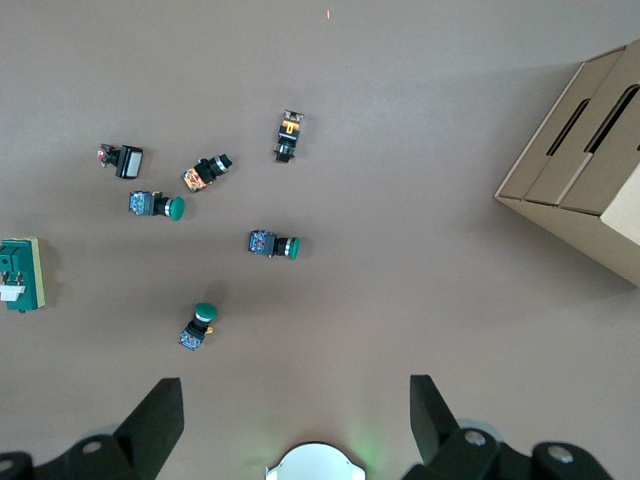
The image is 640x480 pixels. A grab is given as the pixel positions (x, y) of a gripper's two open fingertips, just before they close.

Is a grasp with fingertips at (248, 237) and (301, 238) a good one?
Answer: Yes

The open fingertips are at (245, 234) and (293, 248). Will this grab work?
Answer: No

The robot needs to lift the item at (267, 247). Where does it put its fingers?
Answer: [[273, 258], [277, 226]]

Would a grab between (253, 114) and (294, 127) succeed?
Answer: No

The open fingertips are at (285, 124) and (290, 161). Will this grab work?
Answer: No

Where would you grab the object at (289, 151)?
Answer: [[274, 134], [304, 141]]

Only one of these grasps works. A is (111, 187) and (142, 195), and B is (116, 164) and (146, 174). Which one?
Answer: B

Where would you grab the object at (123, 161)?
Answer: [[126, 181], [138, 143]]

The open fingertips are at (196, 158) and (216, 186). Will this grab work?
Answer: Yes

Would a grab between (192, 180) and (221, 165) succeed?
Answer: No

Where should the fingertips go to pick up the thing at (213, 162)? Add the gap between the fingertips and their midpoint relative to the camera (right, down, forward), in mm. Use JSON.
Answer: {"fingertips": [[198, 156], [220, 184]], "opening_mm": 56, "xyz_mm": [-182, -115, 625]}

